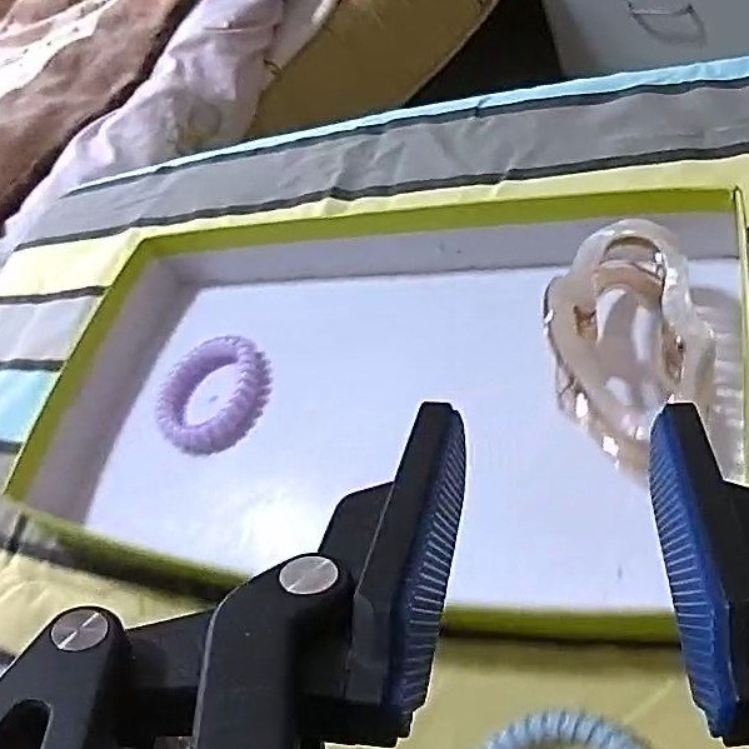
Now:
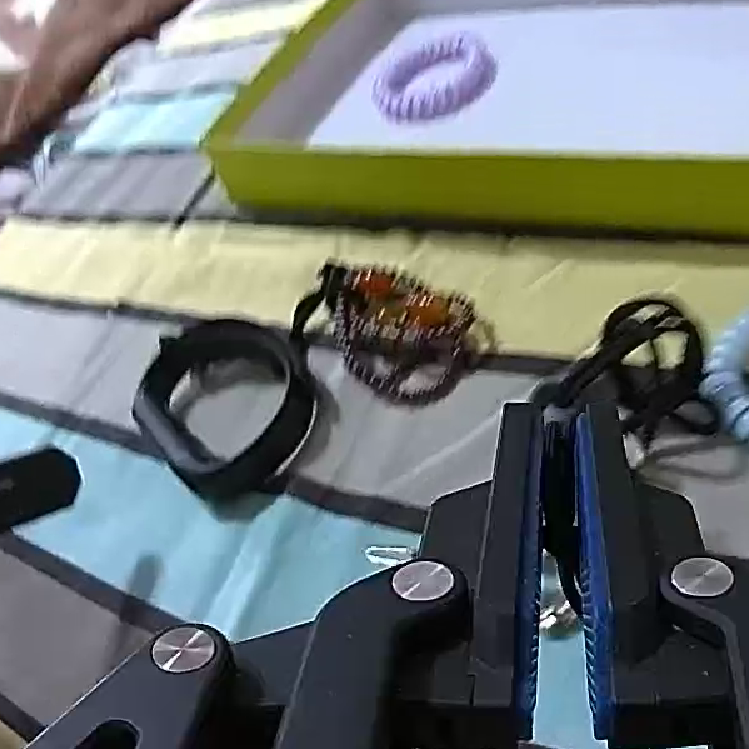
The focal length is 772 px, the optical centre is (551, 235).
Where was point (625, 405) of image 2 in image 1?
out of view
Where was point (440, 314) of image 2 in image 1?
hidden
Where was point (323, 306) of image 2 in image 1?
hidden
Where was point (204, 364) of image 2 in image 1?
hidden
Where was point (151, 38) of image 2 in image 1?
out of view
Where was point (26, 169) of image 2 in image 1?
out of view
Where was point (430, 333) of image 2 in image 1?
hidden
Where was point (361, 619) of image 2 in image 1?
on the gripper
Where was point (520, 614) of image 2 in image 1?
on the gripper
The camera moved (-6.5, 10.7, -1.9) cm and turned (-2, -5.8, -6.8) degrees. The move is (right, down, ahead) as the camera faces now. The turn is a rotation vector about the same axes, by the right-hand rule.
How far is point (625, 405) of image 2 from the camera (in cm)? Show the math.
Same point in image 1: out of view, so can't triangulate
Depth ≈ 18.8 cm
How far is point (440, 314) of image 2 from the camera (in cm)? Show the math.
Same point in image 1: hidden, so can't triangulate
Depth ≈ 22.2 cm
